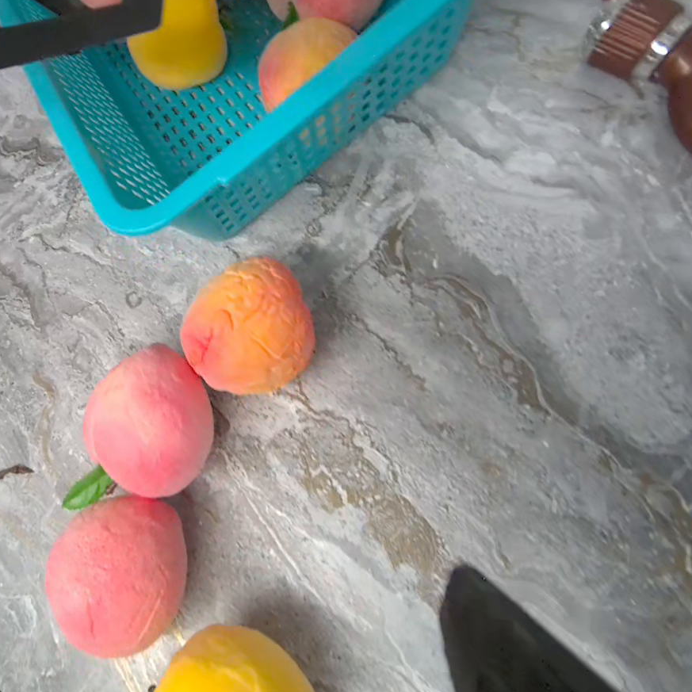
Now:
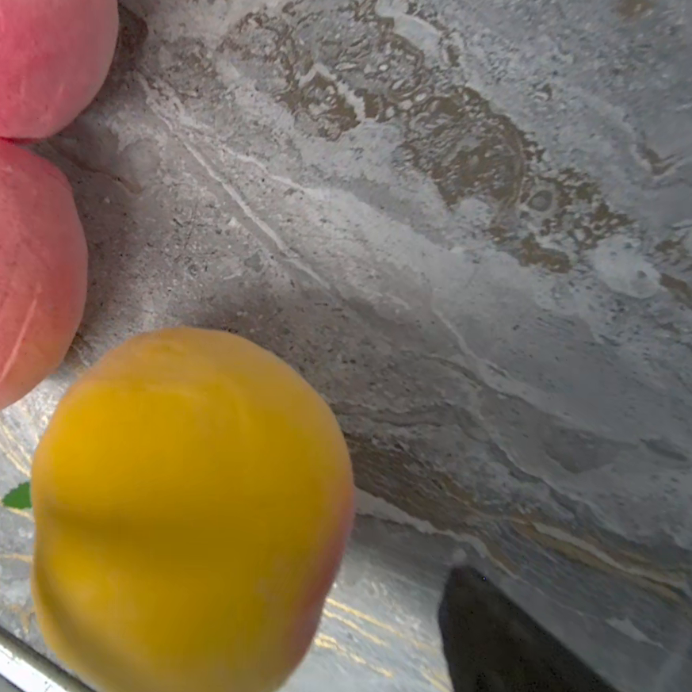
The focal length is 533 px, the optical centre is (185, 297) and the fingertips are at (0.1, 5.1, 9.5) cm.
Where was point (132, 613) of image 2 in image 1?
out of view
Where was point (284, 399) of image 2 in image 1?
out of view
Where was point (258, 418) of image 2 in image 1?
out of view
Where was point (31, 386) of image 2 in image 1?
[149, 644]
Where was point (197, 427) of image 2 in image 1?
out of view
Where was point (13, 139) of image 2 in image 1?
[155, 498]
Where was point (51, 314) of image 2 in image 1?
[166, 606]
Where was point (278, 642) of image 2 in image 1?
out of view
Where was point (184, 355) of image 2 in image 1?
[234, 650]
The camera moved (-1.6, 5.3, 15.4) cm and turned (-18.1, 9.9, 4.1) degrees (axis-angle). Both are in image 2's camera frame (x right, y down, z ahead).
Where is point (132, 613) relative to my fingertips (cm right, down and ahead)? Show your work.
Same point in image 1: out of view, so can't triangulate
Depth ≈ 9.9 cm
Right of the camera ≈ -1.0 cm
Down from the camera ≈ 5.5 cm
Offset = (right, down, depth) - fingertips = (-1.0, 5.5, 9.9) - (0.1, 5.1, 9.5) = (-1.1, 0.4, 0.4) cm
If I closed now, would that point be between the fingertips? yes
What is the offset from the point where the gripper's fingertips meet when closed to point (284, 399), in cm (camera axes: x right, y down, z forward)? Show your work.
Same point in image 1: out of view, so can't triangulate
Depth ≈ 11.5 cm
Right of the camera ≈ 2.1 cm
Down from the camera ≈ 2.0 cm
Offset = (right, down, depth) - fingertips = (2.1, 2.0, 11.5) - (0.1, 5.1, 9.5) = (2.0, -3.1, 2.0) cm
If I closed now, would that point be between the fingertips? no
